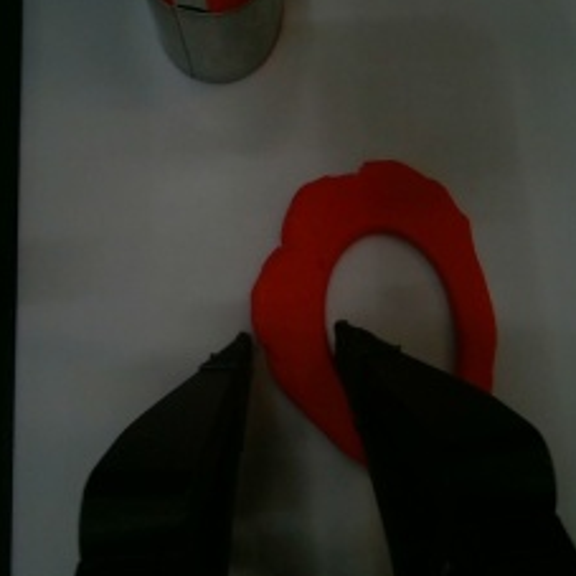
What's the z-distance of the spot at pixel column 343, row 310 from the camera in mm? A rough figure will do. Estimated at 147 millimetres.
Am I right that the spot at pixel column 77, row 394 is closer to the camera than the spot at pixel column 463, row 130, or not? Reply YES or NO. YES
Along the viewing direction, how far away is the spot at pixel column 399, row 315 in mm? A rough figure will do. Roughly 147 millimetres.
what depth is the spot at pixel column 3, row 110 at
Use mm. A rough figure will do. Maybe 150 millimetres.
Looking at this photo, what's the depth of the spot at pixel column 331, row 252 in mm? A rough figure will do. About 144 millimetres.
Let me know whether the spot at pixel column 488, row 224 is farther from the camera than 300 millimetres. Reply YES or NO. NO
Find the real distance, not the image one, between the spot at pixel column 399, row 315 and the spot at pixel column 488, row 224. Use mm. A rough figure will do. ~48 millimetres
